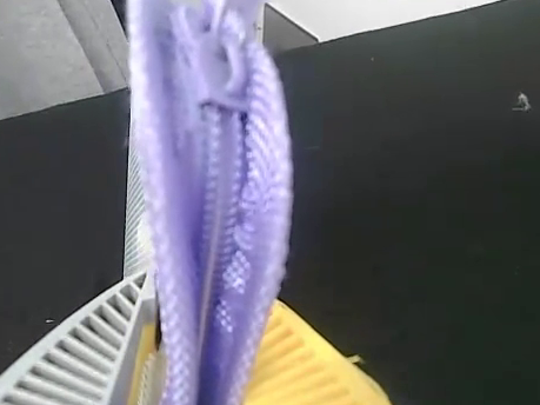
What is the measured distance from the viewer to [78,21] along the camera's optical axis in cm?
49.8

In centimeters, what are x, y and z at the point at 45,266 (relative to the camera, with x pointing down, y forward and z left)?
(4.1, 33.7, 14.5)

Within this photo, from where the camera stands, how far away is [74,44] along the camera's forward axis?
1.598 ft

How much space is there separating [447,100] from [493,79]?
3.9 centimetres

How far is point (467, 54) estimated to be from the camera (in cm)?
45.0

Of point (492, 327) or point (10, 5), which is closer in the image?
point (492, 327)

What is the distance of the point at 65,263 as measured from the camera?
0.339 meters

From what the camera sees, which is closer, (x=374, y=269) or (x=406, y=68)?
(x=374, y=269)

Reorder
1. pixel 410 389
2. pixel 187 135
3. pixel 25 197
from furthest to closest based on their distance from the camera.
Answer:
pixel 25 197 > pixel 410 389 > pixel 187 135

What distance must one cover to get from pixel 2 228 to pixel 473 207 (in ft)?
1.056

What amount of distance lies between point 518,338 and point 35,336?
26.5 centimetres

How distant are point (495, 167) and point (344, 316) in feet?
0.541

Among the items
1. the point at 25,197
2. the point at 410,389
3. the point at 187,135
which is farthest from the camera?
the point at 25,197

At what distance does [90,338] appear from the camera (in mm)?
98

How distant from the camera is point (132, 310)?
0.107 meters

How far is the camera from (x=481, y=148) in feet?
1.309

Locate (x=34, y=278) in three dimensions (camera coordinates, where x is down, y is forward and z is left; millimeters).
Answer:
(48, 329, 148)

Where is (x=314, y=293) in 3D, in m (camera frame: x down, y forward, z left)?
(0.054, 0.322, -0.026)

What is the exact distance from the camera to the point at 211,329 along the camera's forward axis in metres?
0.092

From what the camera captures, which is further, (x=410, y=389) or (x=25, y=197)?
(x=25, y=197)

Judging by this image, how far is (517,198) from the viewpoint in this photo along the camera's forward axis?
37.3cm

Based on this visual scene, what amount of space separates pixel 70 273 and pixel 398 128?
26.4 centimetres

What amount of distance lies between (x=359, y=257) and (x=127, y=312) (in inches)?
9.92
